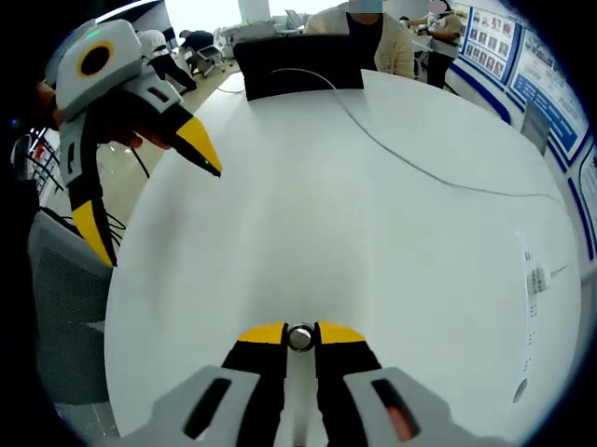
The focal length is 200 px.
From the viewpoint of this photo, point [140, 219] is 201 millimeters away.
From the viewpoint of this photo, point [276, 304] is 152 millimeters away.
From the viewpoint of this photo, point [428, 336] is 128 millimeters away.
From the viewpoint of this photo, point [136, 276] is 166 millimeters away.
